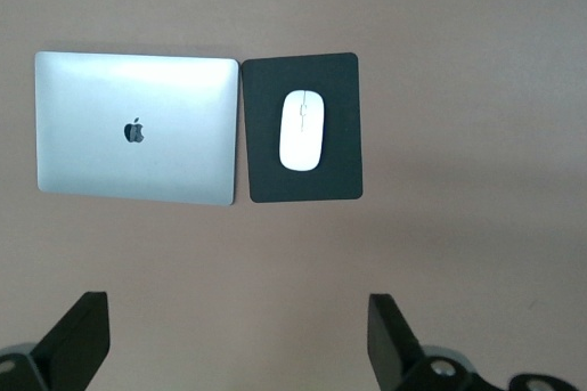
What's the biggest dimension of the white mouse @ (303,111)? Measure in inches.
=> Approx. 4.5 in.
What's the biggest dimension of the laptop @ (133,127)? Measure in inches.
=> Approx. 12.0 in.
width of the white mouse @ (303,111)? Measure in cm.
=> Approx. 5.9 cm.
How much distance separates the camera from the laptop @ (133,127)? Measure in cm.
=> Approx. 65.1 cm.
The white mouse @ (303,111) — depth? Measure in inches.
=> Approx. 24.4 in.
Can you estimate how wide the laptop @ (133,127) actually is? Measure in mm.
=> Approx. 211 mm.
